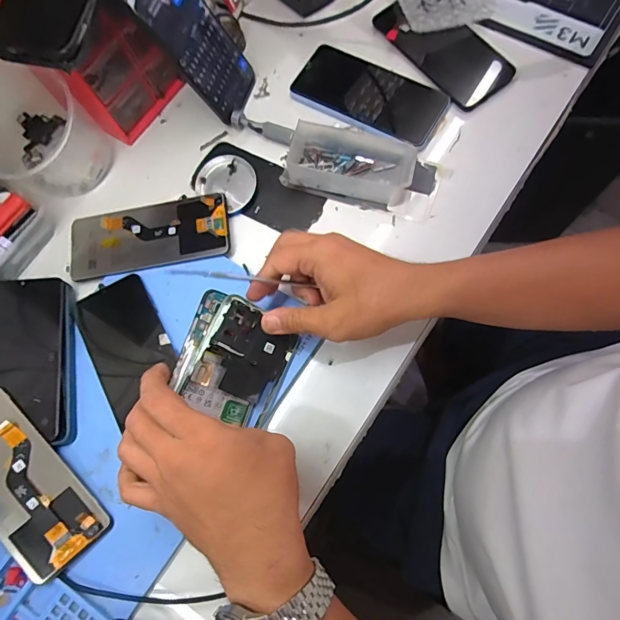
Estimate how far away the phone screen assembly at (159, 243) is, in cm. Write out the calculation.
Edge pixels: (70, 252), (228, 222)
Physical span ~ 16.4 cm
Apparent span = sqrt((228 - 70)**2 + (252 - 222)**2) = 161 px
Focal length ~ 390 px
Depth = focal length * physical span / apparent span = 390 * 16.4 / 161 = 39.7 cm
